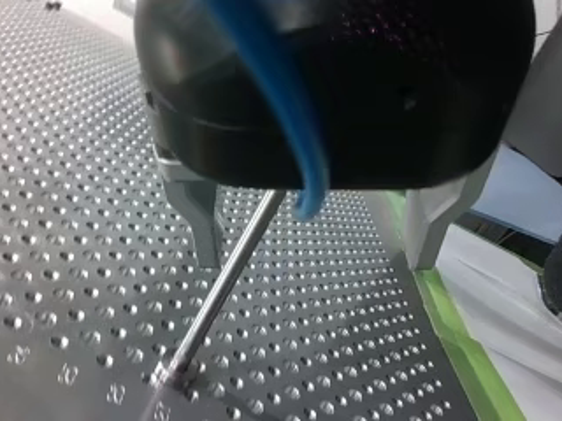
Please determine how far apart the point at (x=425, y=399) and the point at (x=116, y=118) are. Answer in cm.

35

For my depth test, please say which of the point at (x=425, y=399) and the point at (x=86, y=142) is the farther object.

point at (x=86, y=142)

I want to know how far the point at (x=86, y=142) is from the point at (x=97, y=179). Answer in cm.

6

